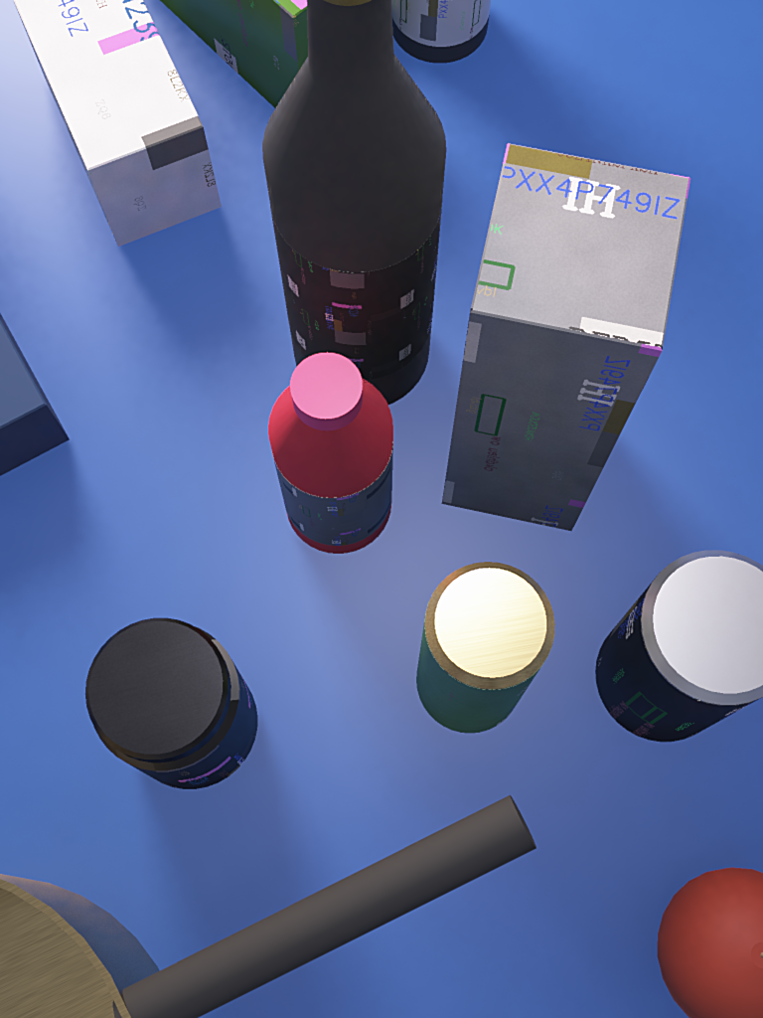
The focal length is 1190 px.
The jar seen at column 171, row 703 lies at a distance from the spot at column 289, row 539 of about 155 millimeters.
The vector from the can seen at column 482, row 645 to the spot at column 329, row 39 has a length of 234 millimeters.
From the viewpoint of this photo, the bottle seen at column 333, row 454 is 518 millimeters away.
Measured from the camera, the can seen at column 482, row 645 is 479 millimeters away.
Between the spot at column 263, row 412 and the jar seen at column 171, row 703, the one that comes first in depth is the jar seen at column 171, row 703.
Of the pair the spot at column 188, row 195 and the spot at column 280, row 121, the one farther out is the spot at column 188, row 195.
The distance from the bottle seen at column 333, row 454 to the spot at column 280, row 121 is 139 millimeters.
